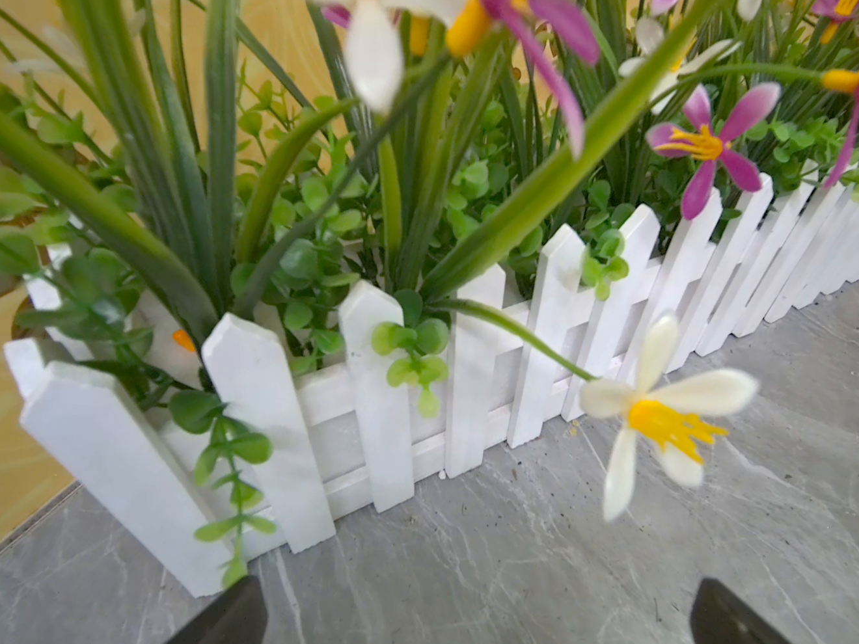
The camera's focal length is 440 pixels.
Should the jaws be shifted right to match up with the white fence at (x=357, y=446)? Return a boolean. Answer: False
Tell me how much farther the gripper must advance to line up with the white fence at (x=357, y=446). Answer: About 0.077 metres.
